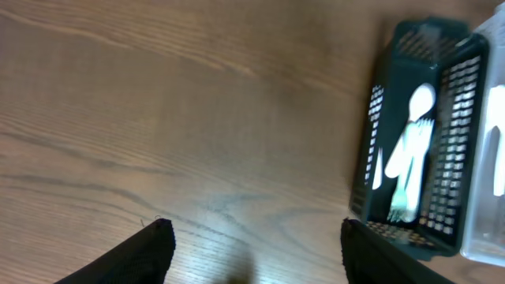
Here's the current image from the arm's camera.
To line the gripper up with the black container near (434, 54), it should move 11 in right and 1 in up.
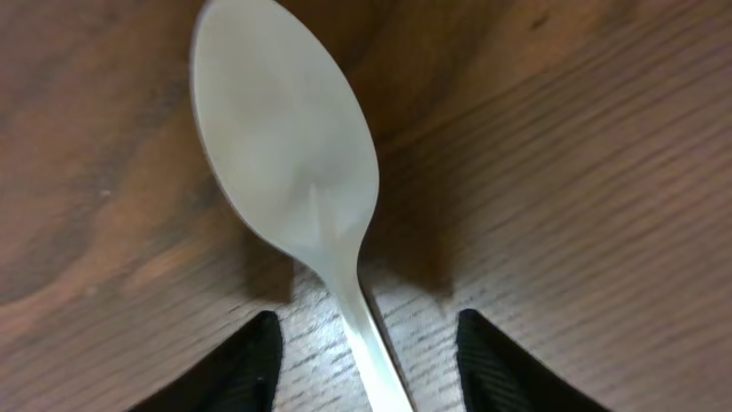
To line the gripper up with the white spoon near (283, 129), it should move 1 in left and 2 in up.
